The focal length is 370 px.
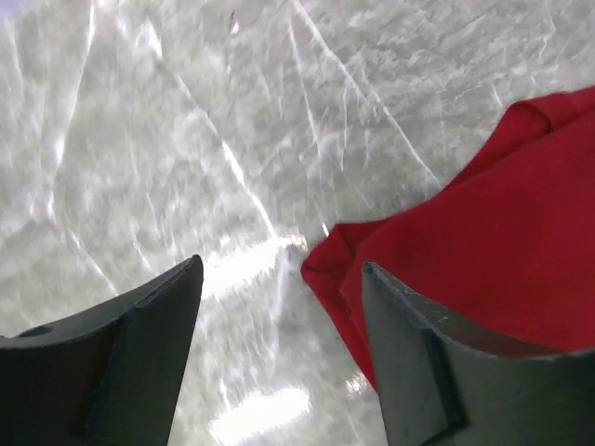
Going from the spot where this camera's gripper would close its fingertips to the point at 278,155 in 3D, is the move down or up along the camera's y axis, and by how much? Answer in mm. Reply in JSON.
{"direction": "up", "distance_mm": 66}

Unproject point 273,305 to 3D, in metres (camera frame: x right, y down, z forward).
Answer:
(-0.015, 0.055, 0.249)

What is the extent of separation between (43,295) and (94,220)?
0.225 ft

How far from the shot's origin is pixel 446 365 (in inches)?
2.55

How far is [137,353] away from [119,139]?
22.0cm

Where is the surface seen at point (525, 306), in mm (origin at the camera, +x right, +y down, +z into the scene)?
(140, 49, 219)

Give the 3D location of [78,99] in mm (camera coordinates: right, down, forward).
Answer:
(-163, -94, 270)

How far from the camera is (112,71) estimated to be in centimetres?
26.8

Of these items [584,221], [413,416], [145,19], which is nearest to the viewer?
[413,416]

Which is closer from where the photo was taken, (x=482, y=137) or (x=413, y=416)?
(x=413, y=416)

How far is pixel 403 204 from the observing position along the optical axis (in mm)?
242

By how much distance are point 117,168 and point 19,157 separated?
0.266 feet

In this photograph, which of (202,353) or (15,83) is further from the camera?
(15,83)

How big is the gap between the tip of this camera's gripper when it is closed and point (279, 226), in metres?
0.103

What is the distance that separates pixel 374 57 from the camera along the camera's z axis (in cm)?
24.7

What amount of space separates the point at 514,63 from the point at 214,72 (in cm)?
20.3

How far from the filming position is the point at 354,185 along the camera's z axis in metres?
0.246

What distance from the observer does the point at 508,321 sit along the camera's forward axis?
22.1 centimetres

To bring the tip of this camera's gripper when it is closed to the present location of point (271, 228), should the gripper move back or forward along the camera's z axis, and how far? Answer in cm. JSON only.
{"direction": "forward", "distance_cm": 10.2}

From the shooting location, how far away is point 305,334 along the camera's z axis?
0.807ft

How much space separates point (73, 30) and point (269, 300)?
9.86 inches

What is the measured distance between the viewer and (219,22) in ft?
0.852

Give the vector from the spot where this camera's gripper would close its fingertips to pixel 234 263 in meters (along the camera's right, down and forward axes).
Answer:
(-0.037, 0.009, 0.104)

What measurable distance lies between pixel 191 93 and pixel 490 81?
20.5 cm

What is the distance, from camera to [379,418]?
23.8 cm

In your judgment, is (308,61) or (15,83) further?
(15,83)

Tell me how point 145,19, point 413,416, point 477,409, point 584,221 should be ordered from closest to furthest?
point 477,409, point 413,416, point 584,221, point 145,19
